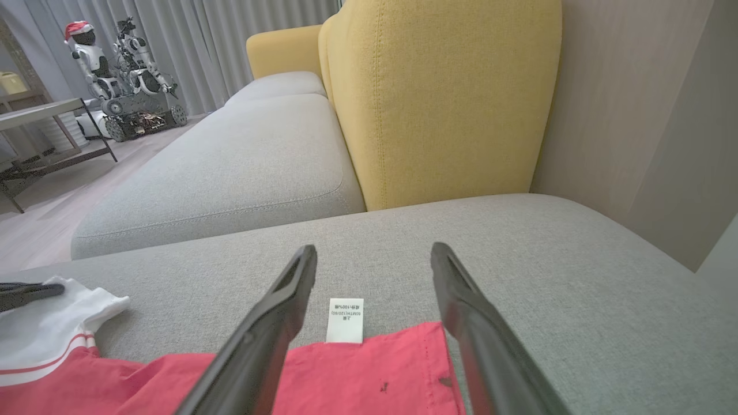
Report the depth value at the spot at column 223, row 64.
roughly 301.7 cm
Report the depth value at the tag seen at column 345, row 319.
roughly 22.4 cm
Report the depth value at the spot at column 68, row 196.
roughly 155.8 cm
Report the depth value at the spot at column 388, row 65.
roughly 37.8 cm
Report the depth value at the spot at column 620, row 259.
roughly 27.0 cm
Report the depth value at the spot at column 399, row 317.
roughly 22.3 cm
